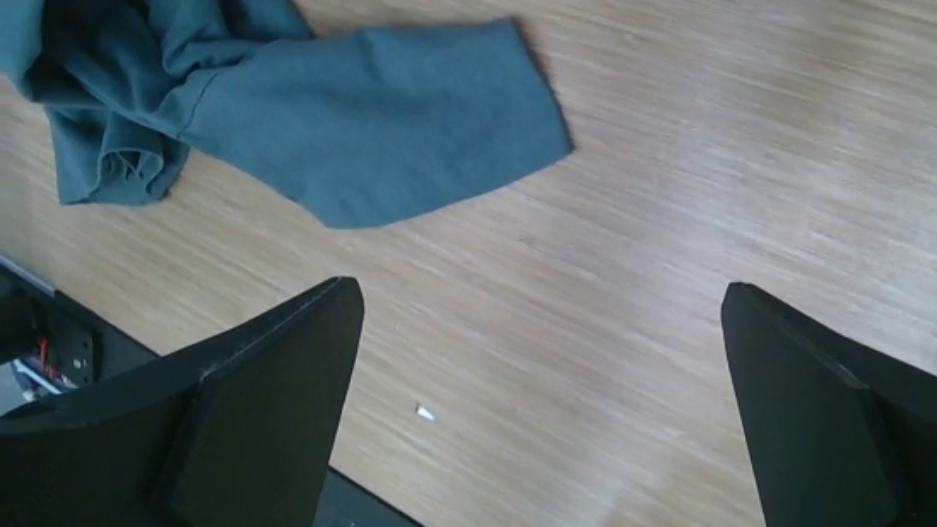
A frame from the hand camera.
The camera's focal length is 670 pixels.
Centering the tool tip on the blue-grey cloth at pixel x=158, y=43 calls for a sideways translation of 9.5 inches to the left.
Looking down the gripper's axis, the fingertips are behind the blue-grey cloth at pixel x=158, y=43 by 10.2 inches.
